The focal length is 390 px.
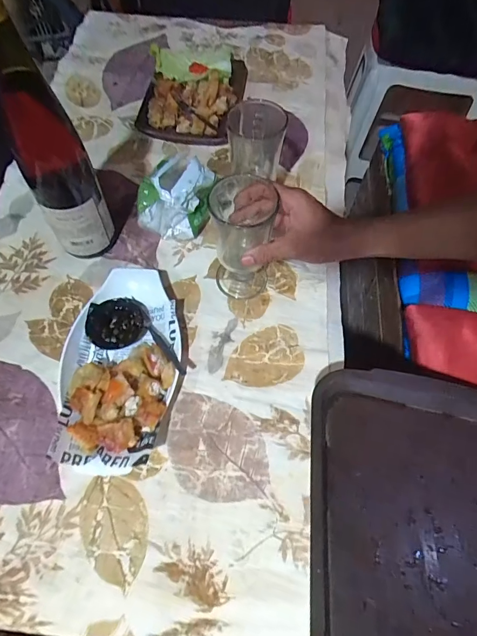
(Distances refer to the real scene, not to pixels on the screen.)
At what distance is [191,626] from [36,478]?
0.679ft

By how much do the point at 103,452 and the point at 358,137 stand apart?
1.174 m

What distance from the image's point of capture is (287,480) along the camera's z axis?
15.94 inches

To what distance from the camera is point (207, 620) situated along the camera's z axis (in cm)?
35.4

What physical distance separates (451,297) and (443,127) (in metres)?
0.362

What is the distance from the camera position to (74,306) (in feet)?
1.604

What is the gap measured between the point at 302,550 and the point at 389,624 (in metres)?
0.102

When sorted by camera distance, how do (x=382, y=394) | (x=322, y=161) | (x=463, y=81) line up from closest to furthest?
(x=382, y=394) < (x=322, y=161) < (x=463, y=81)

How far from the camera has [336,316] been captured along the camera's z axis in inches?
20.13

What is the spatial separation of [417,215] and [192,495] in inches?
13.74

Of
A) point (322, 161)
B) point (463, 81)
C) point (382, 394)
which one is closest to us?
point (382, 394)

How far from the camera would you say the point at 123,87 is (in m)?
0.670

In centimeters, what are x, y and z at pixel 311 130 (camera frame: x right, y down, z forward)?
(12.0, -30.9, 63.8)

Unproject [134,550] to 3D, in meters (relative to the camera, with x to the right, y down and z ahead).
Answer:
(-0.099, 0.222, 0.370)

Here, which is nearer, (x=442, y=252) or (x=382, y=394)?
(x=442, y=252)

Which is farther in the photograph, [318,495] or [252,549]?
[252,549]

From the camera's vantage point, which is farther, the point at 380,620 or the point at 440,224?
the point at 440,224

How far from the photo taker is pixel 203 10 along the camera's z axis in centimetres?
107.0

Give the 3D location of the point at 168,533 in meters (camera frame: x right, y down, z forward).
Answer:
(-0.069, 0.211, 0.379)

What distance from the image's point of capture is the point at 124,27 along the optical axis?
757 millimetres

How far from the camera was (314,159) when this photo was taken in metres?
0.624

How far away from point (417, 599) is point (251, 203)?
395mm

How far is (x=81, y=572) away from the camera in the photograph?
1.183 ft
